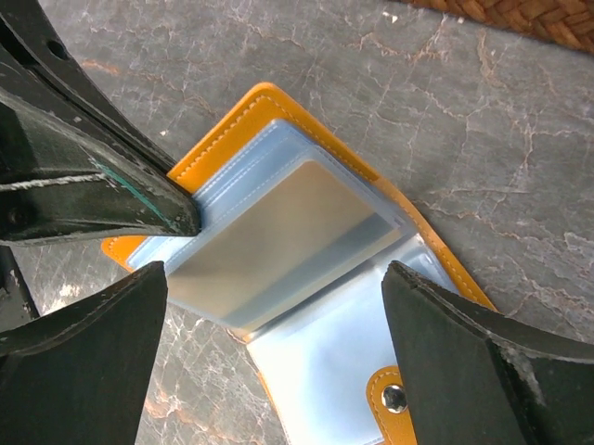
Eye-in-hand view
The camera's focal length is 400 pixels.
How far into the scene is the pale grey credit card @ (286, 232), counting from the camera? In centimetres, please.
Answer: Its depth is about 14.4 cm.
The point at (184, 322) or the point at (79, 223): which one is farther away from the camera?
Answer: Probably the point at (184, 322).
Looking at this photo, what's the depth of the point at (592, 143)? In centimetres, please.
Answer: 15.2 cm from the camera.
From the camera's point of view, how much farther is the point at (228, 91) than the point at (513, 412)? In centimetres, please.
Answer: About 17.0 cm further away.
From the camera, how far is the point at (284, 168)? In centimetres, please.
Answer: Maybe 12.7 cm.
Not the pixel distance, the real one: how far is the pale grey credit card @ (286, 232) from the point at (79, 223)? In centimetres, please.
Answer: approx 7.9 cm
Camera-to-point at (475, 316) range? In centimetres, please.
Answer: The camera is 9.4 cm from the point at (475, 316).
Give me the direct distance from the point at (592, 143) to the point at (284, 168). In centimetres, please.
Answer: Looks like 11.7 cm.
